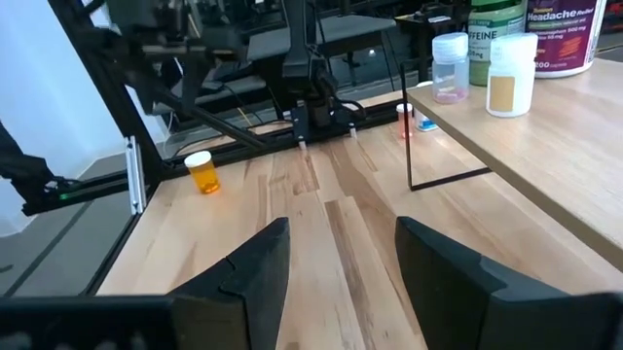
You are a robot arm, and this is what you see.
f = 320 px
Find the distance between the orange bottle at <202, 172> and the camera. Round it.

56 centimetres.

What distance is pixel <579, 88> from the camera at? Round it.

29 centimetres.

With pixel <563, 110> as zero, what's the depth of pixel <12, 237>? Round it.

189 centimetres.

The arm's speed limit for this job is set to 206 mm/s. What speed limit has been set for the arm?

The arm's speed limit is set to 206 mm/s.

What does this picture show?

A robot gripper's view of a wooden work table with pill bottles and a raised shelf of containers on the right.

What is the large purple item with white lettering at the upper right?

A headache medicine container

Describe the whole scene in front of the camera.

Two dark gripper fingers reach over a wooden tabletop with a striped, multi-toned grain. A small orange bottle with a white lid lies tilted toward the back left, and a raised wooden shelf on the right holds several bottles and containers. Black metal framing and robot equipment fill the background.

